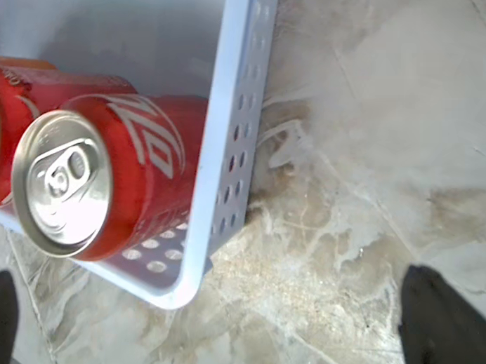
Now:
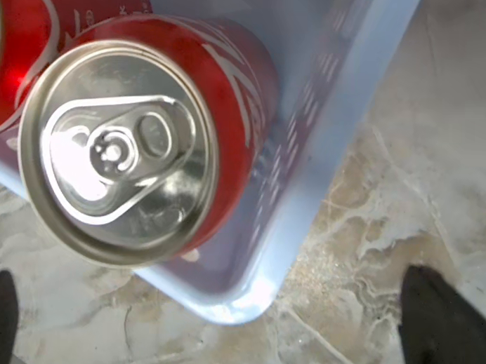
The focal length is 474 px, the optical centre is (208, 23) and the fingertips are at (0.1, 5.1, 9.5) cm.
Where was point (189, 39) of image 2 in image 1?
[98, 102]
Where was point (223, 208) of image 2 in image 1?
[136, 209]
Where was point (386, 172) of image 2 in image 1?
[338, 188]
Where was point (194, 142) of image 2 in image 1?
[99, 163]
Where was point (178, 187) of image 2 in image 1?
[95, 195]
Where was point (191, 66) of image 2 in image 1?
[90, 115]
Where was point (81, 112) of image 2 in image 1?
[41, 162]
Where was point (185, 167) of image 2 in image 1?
[95, 180]
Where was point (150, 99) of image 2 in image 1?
[74, 142]
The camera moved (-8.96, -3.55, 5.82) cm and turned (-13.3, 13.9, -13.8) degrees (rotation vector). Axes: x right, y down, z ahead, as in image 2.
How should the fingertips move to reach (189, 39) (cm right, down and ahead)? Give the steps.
Same point in image 1: (98, 102)
Lens distortion: small
Corrected for the turn = (98, 102) rotated by (13.3, -13.9, 13.8) degrees = (-35, -52)
Disparity in x = -35 − 189 = -224 px
Pixels from centre = -35 − 208 = -243 px
Depth = (focal length × move right − pixels from centre × move ahead) ÷ disparity = (474 × (-8.96) − (-243) × 5.82) ÷ (-224) = (-4247.04 − (-1414.26)) ÷ (-224) = -2832.78 ÷ (-224) = 12.6 cm
Right of the camera = (x − centre x) × depth ÷ focal length = (189 − 208) × 12.6 ÷ 474 = -0.5 cm
Down from the camera = (y − centre y) × depth ÷ focal length = (39 − 23) × 12.6 ÷ 474 = 0.4 cm
From the fingertips = (right, down, depth) − fingertips = (-0.5, 0.4, 12.6) − (0.1, 5.1, 9.5) = (-0.6, -4.7, 3.1) cm
Between the fingers? no
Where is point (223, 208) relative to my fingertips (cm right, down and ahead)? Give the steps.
Same point in image 1: (136, 209)
Lens distortion: small
Corrected for the turn = (136, 209) rotated by (13.3, -13.9, 13.8) degrees = (-11, 64)
Disparity in x = -11 − 223 = -234 px
Pixels from centre = -11 − 208 = -219 px
Depth = (focal length × move right − pixels from centre × move ahead) ÷ disparity = (474 × (-8.96) − (-219) × 5.82) ÷ (-234) = (-4247.04 − (-1274.58)) ÷ (-234) = -2972.46 ÷ (-234) = 12.7 cm
Right of the camera ≈ 0.4 cm
Down from the camera ≈ 4.6 cm
From the fingertips = (right, down, depth) − fingertips = (0.4, 4.6, 12.7) − (0.1, 5.1, 9.5) = (0.3, -0.5, 3.2) cm
Between the fingers? no
